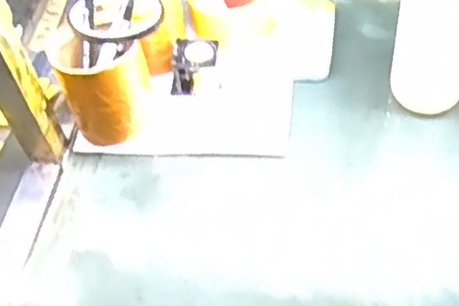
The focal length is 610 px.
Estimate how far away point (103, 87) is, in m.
0.557
